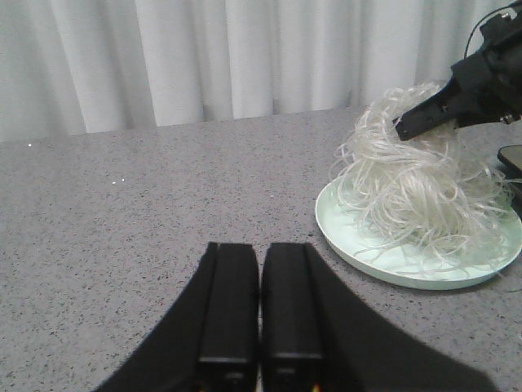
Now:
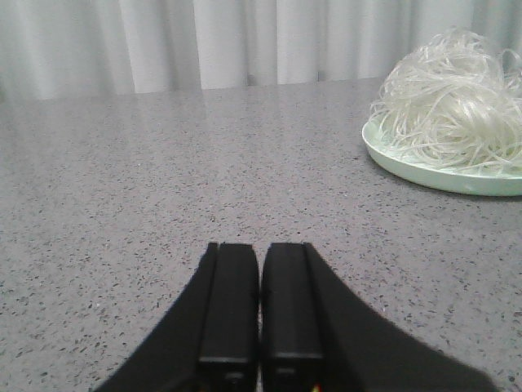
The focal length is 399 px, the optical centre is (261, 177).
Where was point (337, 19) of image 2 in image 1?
[290, 51]
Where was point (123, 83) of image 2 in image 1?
[73, 121]
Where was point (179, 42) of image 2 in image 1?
[130, 78]
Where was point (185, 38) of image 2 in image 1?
[136, 74]
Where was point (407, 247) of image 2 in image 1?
hidden
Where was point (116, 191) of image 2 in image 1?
[78, 290]
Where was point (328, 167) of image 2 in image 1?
hidden
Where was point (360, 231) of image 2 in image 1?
hidden
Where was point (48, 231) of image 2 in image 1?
[14, 355]
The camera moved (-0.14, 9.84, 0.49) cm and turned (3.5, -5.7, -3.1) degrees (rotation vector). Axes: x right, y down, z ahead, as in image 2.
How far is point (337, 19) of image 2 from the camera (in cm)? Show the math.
In image 1: (290, 51)
Lens distortion: small
Corrected for the turn = (290, 51) rotated by (-3.5, 5.7, 3.1) degrees = (336, 79)
Disparity in y = 79 - 19 = 60 px
Pixels from centre = 79 - 177 = -98 px
Depth = (focal length * move down - pixels from centre * move ahead) / disparity = (399 * 9.84 - (-98) * 0.49) / 60 = (3926.16 - (-48.02)) / 60 = 3974.18 / 60 = 66.2 cm
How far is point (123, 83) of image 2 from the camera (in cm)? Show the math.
In image 1: (73, 121)
Lens distortion: small
Corrected for the turn = (73, 121) rotated by (-3.5, 5.7, 3.1) degrees = (123, 139)
Disparity in y = 139 - 83 = 56 px
Pixels from centre = 139 - 177 = -38 px
Depth = (focal length * move down - pixels from centre * move ahead) / disparity = (399 * 9.84 - (-38) * 0.49) / 56 = (3926.16 - (-18.62)) / 56 = 3944.78 / 56 = 70.4 cm
